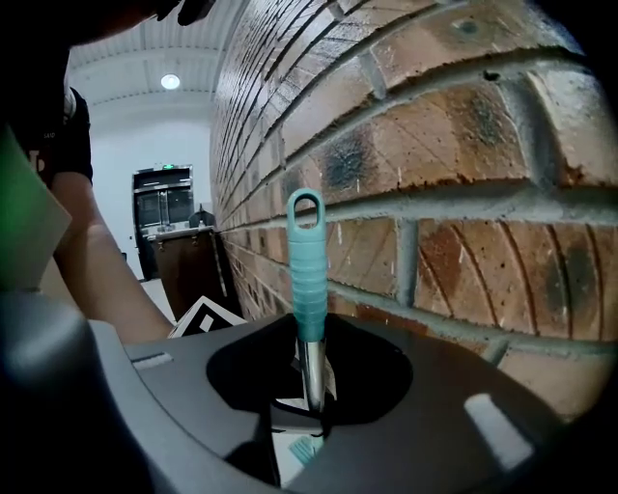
Point (362, 154) or point (331, 212): which one is nearer the camera? Point (362, 154).
What depth does the camera see the ribbed teal grip at (306, 260) at? About 9.0 centimeters.
What is the distance between the ribbed teal grip at (306, 260) and point (334, 124), measured point to point? About 9.9 centimeters.
